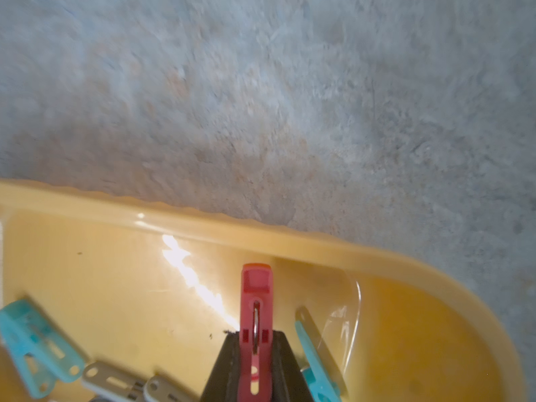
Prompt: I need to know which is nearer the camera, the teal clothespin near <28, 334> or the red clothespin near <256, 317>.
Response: The red clothespin.

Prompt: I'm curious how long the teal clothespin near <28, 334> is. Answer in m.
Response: 0.050m.

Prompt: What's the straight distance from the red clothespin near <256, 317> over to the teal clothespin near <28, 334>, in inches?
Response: 5.6in.

